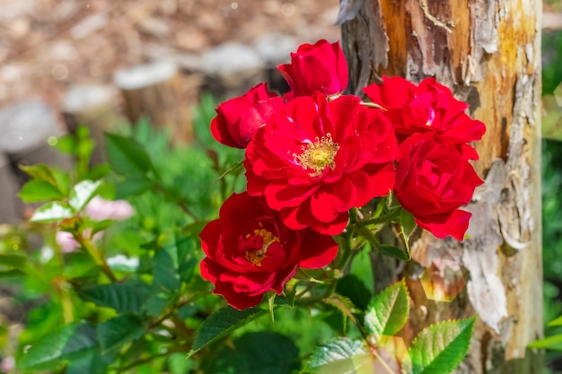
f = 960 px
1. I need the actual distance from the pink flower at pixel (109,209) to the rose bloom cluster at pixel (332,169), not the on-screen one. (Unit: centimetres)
37.2 centimetres
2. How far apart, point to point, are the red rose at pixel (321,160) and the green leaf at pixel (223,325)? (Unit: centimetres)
9.0 centimetres
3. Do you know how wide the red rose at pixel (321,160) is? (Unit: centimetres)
6.1 centimetres
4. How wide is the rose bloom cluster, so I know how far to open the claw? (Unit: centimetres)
11.9 centimetres
